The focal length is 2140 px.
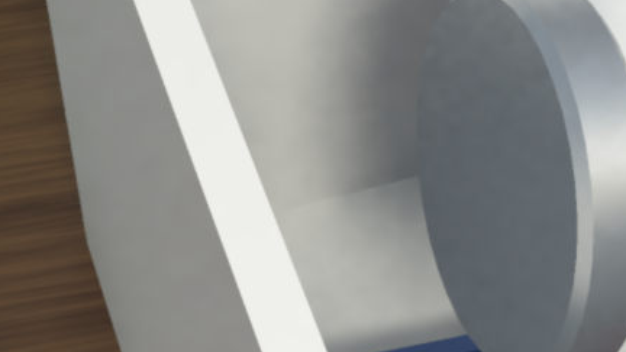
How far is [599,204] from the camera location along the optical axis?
36.8 cm

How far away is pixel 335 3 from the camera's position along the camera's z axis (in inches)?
21.15

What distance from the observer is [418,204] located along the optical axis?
1.946 ft

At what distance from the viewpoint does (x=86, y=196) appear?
0.551m

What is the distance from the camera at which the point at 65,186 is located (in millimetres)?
604

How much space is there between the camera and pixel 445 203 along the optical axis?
0.424 metres

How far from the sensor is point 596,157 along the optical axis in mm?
367

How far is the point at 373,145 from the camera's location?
0.584 metres

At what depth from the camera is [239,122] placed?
56.0 centimetres
